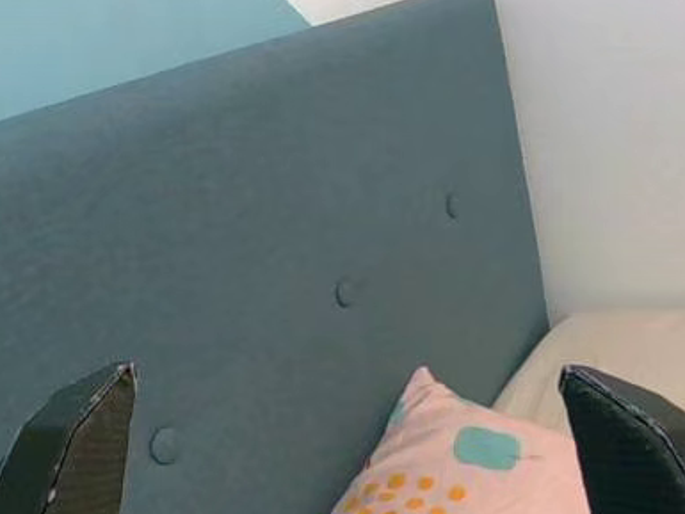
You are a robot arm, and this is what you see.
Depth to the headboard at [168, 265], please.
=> 47.3 cm
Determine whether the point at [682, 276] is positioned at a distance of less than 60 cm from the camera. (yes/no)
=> no
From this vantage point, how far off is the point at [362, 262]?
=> 66.6 cm
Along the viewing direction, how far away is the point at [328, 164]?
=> 63.0 cm
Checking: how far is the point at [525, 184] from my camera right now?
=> 93.4 cm
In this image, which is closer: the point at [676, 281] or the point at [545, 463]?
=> the point at [545, 463]
